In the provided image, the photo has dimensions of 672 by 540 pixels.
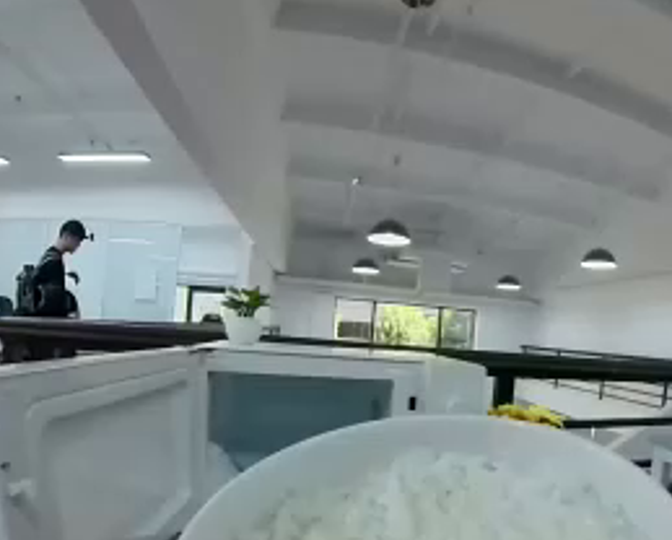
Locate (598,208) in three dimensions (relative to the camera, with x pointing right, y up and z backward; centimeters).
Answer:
(392.1, 109.7, -518.8)

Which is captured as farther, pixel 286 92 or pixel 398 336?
pixel 398 336

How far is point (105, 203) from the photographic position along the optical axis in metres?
5.004

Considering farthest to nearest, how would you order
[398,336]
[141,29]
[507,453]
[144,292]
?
[398,336] → [144,292] → [141,29] → [507,453]

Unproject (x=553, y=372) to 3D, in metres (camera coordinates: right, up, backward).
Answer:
(0.708, -0.323, -1.111)

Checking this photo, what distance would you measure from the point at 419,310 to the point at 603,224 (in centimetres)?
336.7

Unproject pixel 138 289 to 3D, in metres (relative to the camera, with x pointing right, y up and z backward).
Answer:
(-2.527, -0.185, -4.992)

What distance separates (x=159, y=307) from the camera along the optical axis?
5.044 m

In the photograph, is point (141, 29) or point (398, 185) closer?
point (141, 29)

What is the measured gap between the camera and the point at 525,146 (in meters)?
4.511

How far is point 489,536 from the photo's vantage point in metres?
0.071

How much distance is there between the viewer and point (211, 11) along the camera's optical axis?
2142mm

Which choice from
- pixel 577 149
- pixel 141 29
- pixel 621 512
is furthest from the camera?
pixel 577 149

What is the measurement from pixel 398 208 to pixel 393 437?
6.044 metres

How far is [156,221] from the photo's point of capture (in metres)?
5.131

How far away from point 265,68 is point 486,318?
16.892 ft

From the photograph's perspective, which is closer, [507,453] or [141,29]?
[507,453]

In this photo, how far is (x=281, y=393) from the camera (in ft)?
2.650

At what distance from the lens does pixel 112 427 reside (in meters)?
0.342

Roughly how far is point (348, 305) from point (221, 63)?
15.133 ft

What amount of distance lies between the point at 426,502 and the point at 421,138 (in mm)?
4906

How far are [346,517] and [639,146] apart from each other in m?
5.501

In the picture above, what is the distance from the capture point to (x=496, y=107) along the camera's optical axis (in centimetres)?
402.5
